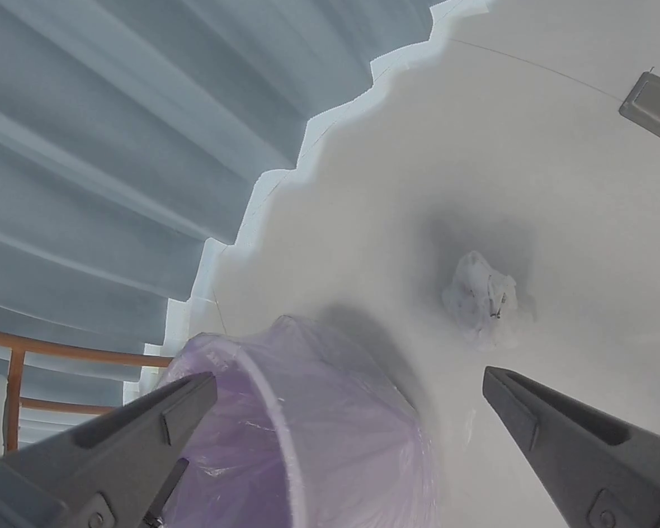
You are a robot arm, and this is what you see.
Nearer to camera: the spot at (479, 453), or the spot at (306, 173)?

the spot at (479, 453)

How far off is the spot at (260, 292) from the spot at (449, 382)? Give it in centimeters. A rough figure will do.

about 39 centimeters

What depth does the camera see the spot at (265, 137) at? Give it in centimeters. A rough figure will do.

about 51 centimeters

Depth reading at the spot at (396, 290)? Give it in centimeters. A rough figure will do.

about 41 centimeters

